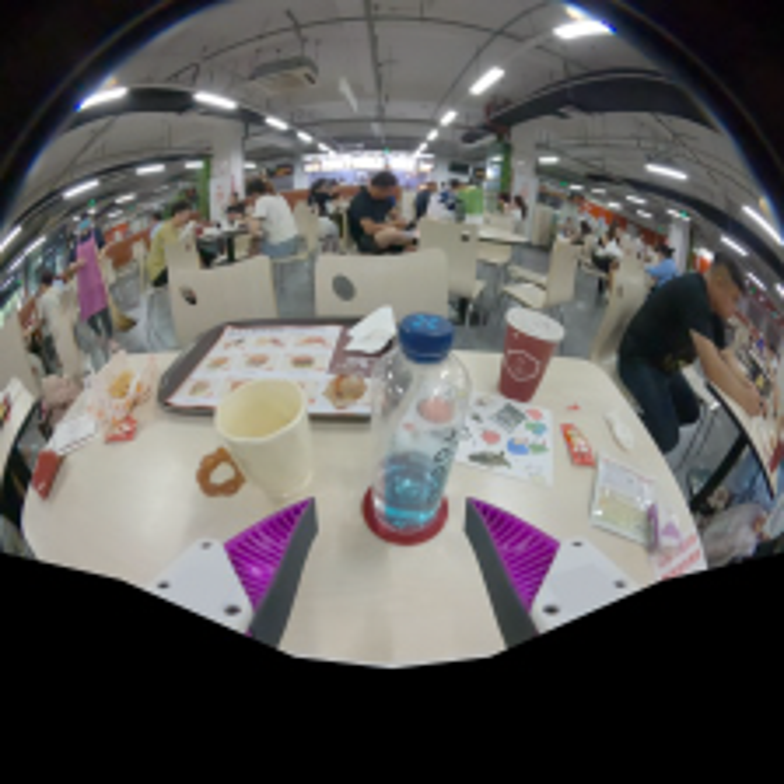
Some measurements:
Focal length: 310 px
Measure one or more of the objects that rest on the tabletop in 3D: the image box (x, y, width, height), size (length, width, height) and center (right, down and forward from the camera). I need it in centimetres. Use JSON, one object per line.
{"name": "cream cup", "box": [214, 378, 98, 122], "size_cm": [9.0, 8.9, 10.3], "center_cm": [-12.6, 5.4, 30.0]}

